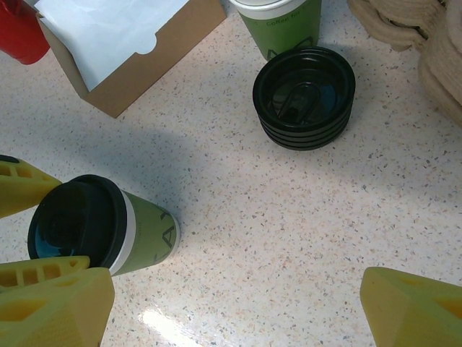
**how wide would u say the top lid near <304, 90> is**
88 mm

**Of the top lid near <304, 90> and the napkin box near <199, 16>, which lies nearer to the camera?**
The top lid

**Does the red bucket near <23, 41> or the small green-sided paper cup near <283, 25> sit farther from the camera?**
The red bucket

